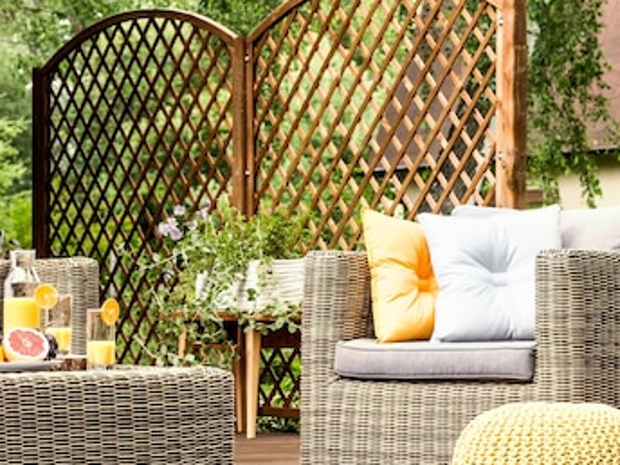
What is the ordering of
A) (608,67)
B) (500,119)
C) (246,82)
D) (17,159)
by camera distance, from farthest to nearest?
(17,159) > (608,67) > (246,82) > (500,119)

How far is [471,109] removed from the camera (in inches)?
393

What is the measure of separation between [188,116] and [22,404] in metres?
6.48

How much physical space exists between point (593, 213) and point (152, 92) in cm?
496

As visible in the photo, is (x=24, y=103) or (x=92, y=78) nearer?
(x=92, y=78)

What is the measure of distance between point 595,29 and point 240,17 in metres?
2.28

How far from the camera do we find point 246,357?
1078 centimetres

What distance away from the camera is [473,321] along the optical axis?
735 centimetres

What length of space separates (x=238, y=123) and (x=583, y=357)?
4.90m

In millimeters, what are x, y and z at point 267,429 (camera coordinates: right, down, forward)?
(-173, 808, 11707)

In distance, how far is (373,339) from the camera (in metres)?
7.59

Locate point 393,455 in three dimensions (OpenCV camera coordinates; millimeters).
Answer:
(211, 561, 7216)

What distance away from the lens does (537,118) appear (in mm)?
18888

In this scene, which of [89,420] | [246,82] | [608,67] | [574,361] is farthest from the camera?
[608,67]

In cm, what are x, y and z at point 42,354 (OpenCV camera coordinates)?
(-56, 25, 598)

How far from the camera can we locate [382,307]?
749 cm

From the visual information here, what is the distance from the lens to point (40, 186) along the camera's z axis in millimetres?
12914

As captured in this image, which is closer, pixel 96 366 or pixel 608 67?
pixel 96 366

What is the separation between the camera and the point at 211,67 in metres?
11.9

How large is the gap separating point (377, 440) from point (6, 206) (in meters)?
23.2

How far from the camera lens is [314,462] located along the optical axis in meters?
7.42

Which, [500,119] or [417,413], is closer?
[417,413]

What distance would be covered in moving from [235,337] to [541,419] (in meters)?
4.86
